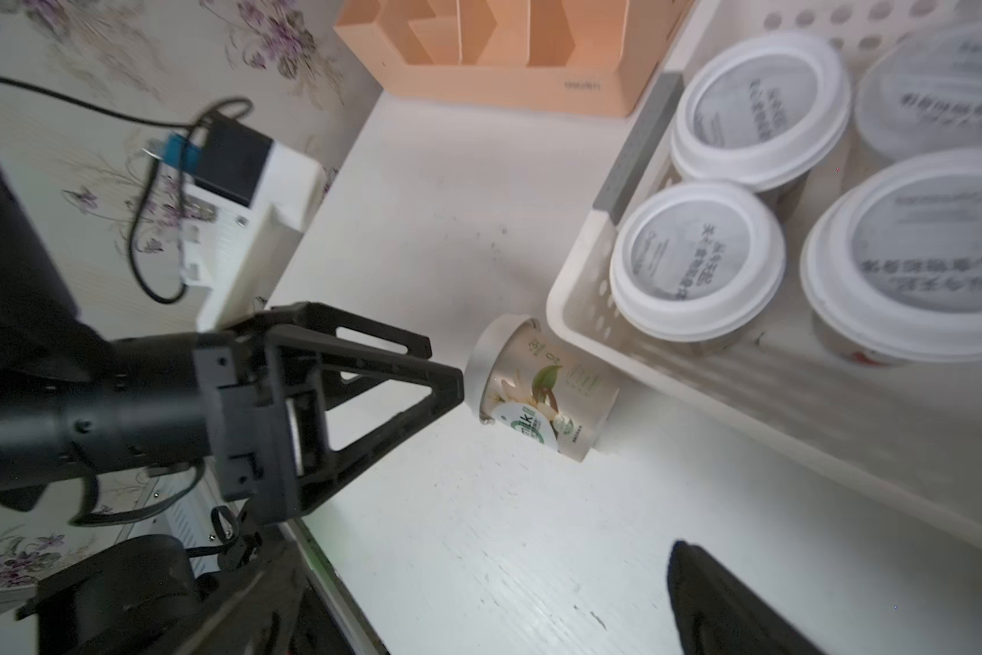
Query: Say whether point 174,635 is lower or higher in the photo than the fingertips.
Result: Lower.
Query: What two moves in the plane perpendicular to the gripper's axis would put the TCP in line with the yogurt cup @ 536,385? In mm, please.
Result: 31 mm to the right and 23 mm down.
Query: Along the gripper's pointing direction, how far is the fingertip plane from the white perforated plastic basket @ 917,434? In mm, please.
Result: Around 81 mm.
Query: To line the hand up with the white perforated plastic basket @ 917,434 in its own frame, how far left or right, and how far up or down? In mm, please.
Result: 202 mm to the right and 26 mm down.
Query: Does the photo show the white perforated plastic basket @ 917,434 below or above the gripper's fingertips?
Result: Above.
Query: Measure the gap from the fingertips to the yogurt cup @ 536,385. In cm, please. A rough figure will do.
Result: Around 12 cm.
